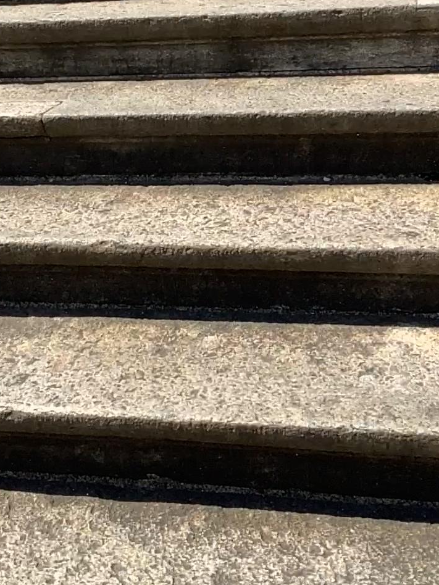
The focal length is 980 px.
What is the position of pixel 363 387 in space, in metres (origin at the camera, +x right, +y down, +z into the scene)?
(0.21, 0.14, 1.45)

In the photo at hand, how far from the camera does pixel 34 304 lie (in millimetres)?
1772

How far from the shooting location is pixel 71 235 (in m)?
1.70

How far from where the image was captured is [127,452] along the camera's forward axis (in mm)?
1472

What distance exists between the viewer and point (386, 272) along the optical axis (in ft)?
5.33

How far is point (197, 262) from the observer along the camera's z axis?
1.66 meters

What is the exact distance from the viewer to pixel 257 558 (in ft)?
4.38

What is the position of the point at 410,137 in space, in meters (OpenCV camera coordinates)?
(0.37, -0.30, 1.89)

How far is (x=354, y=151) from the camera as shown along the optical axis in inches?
75.1

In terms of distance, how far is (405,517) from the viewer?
55.6 inches

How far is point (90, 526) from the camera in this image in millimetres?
1414

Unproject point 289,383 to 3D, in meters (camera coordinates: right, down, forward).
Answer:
(0.10, 0.13, 1.47)
